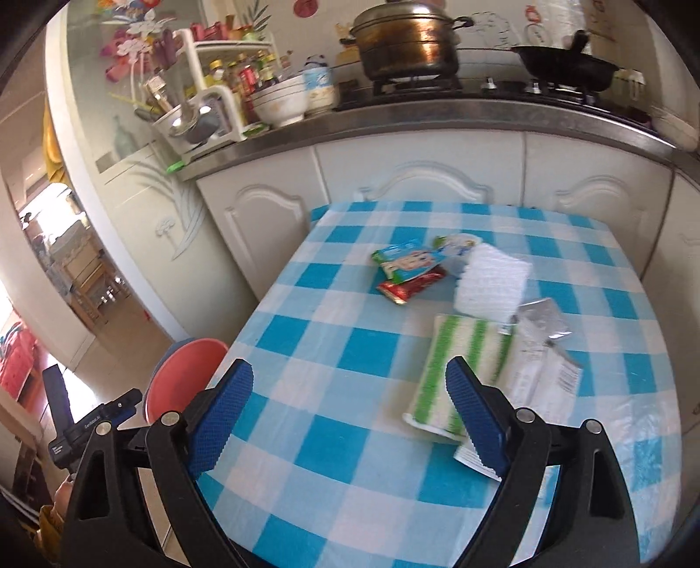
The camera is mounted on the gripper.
- What is the depth value of the counter at (306,437) in centimeters? Just the number.
= 22.5
- Which is further into the scene, the point at (425,132) or the point at (147,236)?
= point at (147,236)
- quick q: the point at (442,75) farther from cam than the point at (413,434)? True or false?
= True
- Please report the distance between the lens and the point at (302,480). Measure in centimeters. Just the number.
= 19.2
- what depth is the point at (386,84) at
Measure in centimeters. Just the number.
= 56.5
